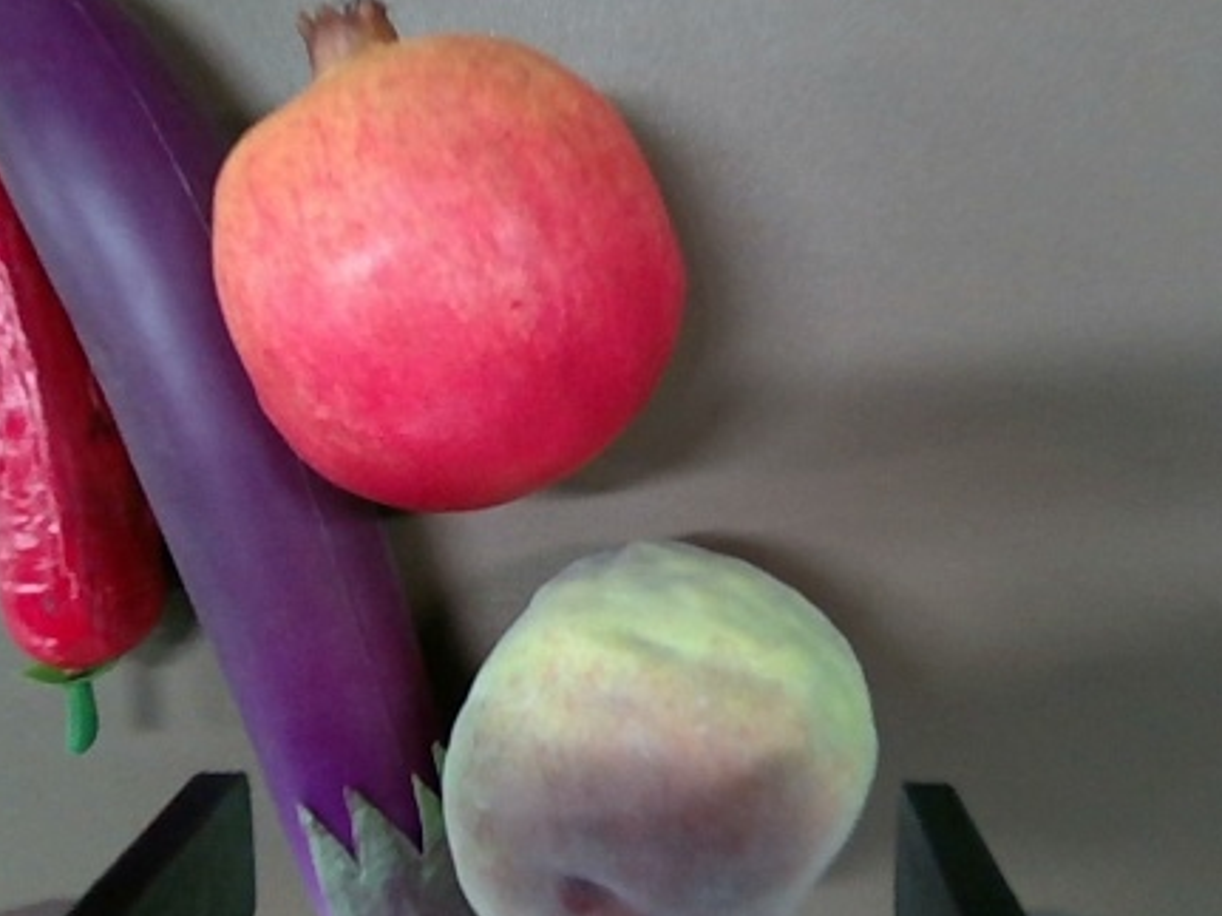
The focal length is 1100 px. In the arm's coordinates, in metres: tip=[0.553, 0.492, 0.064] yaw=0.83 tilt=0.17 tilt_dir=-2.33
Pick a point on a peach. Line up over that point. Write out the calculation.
Peach: pixel (656, 764)
Going straight down, the gripper lands at: (588, 795)
Gap right in the image ≈ 0.010 m
Gap up in the image ≈ 0.005 m
Image right, in the arm's axes = (cos(yaw), sin(yaw)) = (cos(0.83), sin(0.83)) = (0.675, 0.738)
Image up, in the arm's axes = (-sin(yaw), cos(yaw)) = (-0.738, 0.675)
Move = gap right · image right + gap up · image up = 0.010 · (0.675, 0.738) + 0.005 · (-0.738, 0.675) = (0.003, 0.011) m
Goal = tip + move = (0.553, 0.492) + (0.003, 0.011) = (0.556, 0.503) m
Length of the move = √(0.003² + 0.011²) = 0.011 m
Lined up before moving (within 0.02 m)? 0.011 < 0.02, so yes
